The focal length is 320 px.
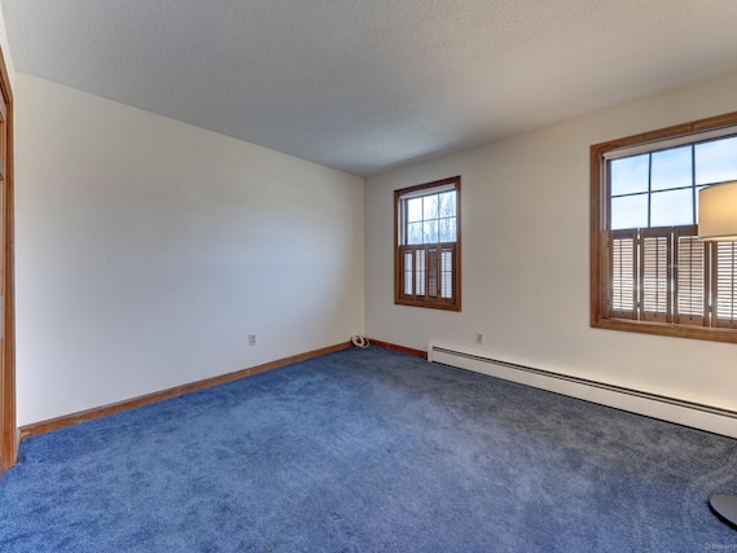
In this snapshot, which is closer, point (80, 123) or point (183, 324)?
point (80, 123)

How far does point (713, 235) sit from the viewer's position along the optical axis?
143 cm

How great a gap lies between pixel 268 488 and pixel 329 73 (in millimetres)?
2595

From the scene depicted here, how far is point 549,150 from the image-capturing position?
3.02 meters

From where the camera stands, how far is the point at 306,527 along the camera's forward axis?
1472 mm

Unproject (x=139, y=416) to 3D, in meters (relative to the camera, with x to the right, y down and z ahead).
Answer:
(-1.80, 1.11, 2.59)

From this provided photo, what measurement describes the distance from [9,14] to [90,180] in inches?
41.4

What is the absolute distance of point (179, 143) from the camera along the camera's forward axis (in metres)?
3.00

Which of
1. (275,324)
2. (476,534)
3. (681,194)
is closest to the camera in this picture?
(476,534)

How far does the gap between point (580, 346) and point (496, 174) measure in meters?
1.88

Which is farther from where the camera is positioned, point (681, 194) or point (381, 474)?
point (681, 194)

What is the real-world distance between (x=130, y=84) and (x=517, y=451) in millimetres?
3702

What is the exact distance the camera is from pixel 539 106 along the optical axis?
2662 millimetres

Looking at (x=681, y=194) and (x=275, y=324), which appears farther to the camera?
(x=275, y=324)

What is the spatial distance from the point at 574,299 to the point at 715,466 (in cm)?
140

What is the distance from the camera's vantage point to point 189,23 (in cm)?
180

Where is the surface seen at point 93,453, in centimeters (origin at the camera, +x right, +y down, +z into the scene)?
(-173, 112, 208)

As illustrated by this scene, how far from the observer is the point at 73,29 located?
186cm

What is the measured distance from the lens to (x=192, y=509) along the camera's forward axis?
160 cm

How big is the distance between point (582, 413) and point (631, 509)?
1.08m

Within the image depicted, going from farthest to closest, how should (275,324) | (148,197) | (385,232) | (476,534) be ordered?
(385,232) > (275,324) > (148,197) > (476,534)

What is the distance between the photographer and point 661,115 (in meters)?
2.43

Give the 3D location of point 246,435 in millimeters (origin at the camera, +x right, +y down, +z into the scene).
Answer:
(-848, 1117, 2279)
